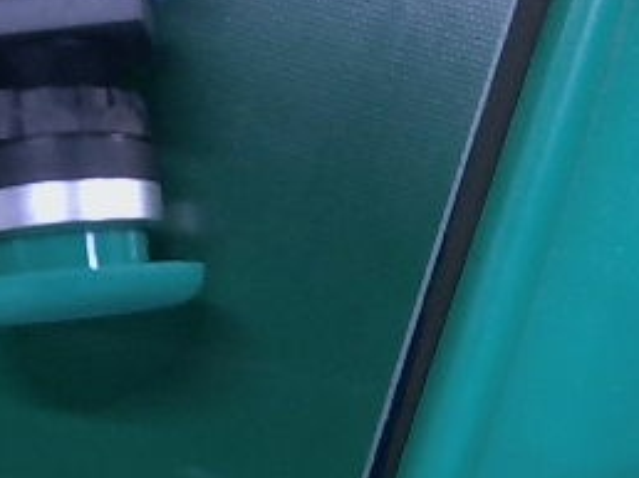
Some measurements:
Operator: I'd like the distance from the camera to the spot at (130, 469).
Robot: Around 0.179 meters
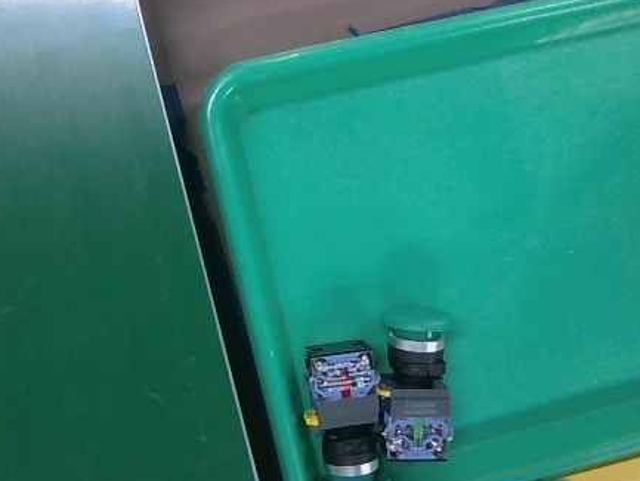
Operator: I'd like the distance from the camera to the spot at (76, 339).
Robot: Around 0.288 meters
